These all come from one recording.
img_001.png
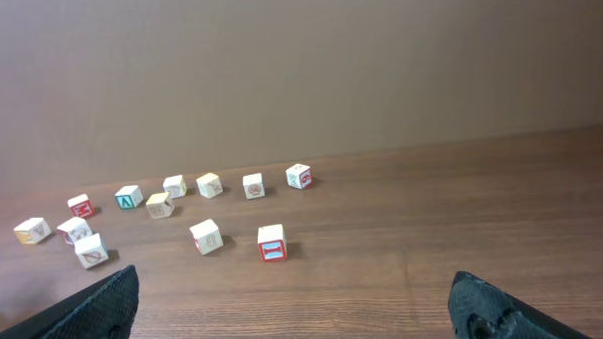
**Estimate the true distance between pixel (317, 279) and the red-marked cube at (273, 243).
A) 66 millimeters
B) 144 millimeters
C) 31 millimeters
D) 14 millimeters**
A) 66 millimeters

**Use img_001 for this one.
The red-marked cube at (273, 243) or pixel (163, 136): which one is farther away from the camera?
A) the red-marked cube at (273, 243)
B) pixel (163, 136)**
B) pixel (163, 136)

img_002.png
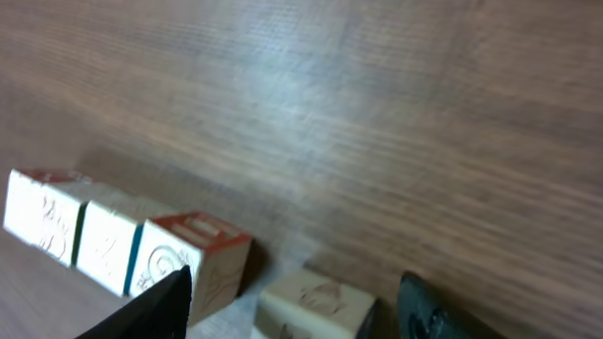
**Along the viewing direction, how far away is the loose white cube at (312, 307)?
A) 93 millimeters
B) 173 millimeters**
A) 93 millimeters

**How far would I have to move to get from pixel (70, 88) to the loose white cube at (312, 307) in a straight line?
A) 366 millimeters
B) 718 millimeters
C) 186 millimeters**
C) 186 millimeters

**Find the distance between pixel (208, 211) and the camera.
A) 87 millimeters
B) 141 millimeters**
B) 141 millimeters

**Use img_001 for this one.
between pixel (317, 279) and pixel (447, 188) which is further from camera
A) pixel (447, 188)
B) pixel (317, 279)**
A) pixel (447, 188)

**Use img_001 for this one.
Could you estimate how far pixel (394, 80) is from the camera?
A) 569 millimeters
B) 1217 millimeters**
A) 569 millimeters

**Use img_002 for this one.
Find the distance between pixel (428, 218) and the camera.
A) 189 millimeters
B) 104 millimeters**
B) 104 millimeters

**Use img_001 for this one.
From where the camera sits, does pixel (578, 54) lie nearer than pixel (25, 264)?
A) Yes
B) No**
B) No

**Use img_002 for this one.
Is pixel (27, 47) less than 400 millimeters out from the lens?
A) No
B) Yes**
B) Yes

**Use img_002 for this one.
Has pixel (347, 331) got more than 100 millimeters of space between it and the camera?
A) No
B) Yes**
A) No

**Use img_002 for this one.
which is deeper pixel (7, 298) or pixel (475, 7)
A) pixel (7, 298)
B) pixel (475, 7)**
A) pixel (7, 298)

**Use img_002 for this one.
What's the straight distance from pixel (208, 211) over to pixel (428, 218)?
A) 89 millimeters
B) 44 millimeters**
A) 89 millimeters

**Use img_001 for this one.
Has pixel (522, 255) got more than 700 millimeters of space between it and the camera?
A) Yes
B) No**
B) No

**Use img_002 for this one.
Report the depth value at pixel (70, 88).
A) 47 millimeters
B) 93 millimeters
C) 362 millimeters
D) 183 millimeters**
D) 183 millimeters

